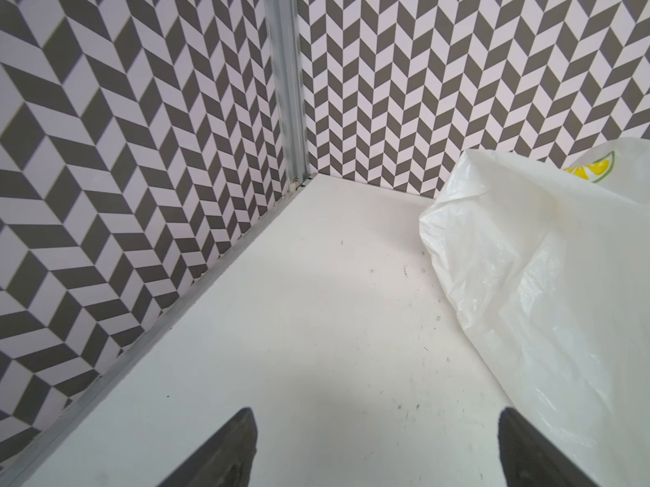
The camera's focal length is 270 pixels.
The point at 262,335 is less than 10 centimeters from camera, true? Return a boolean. false
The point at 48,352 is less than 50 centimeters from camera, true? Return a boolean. true
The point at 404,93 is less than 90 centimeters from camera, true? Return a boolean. true
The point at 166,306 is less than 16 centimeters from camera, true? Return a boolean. false
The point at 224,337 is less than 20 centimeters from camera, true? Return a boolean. false
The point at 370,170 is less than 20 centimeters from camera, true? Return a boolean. false
